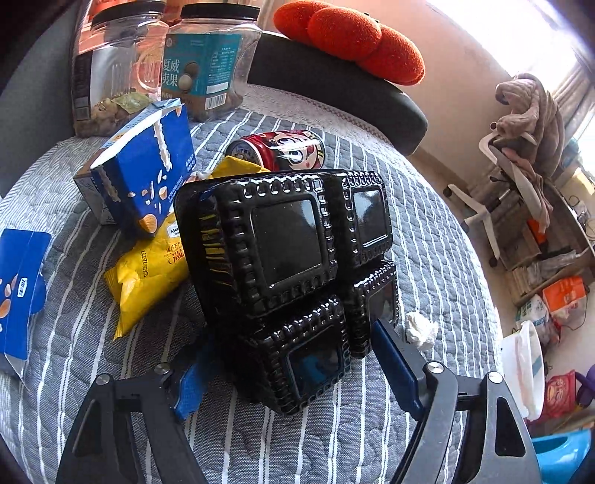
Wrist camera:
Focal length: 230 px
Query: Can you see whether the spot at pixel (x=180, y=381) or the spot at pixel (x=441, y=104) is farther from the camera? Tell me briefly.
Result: Probably the spot at pixel (x=441, y=104).
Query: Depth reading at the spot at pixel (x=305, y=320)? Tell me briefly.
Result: Roughly 0.083 m.
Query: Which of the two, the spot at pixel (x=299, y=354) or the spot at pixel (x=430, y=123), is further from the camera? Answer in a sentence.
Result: That would be the spot at pixel (x=430, y=123).
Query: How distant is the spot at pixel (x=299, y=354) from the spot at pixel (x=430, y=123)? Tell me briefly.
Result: About 1.696 m, straight-line.
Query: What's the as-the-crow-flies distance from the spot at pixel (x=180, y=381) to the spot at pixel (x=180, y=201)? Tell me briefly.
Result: approx 0.065 m
